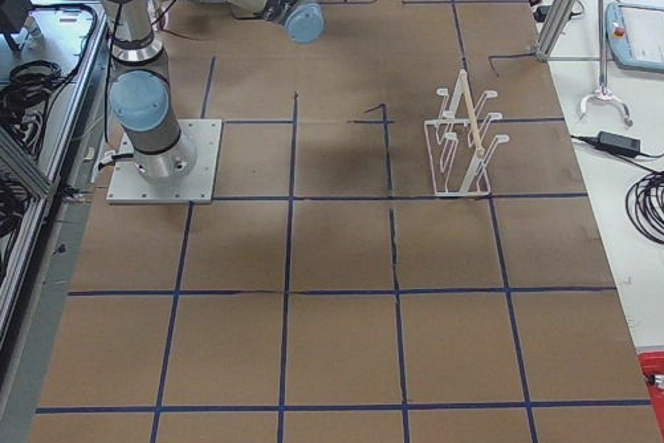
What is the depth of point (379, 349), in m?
1.001
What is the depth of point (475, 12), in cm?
151.2
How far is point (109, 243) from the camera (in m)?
1.121
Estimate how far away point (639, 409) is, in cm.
93.2
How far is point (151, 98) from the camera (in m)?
1.026
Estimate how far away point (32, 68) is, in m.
2.315
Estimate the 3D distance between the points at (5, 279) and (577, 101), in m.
2.014
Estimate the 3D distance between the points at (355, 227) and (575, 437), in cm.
60.4
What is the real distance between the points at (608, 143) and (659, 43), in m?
0.461
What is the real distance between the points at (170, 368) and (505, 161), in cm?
91.1
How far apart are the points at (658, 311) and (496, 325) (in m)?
0.405
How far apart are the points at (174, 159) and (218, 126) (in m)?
0.169
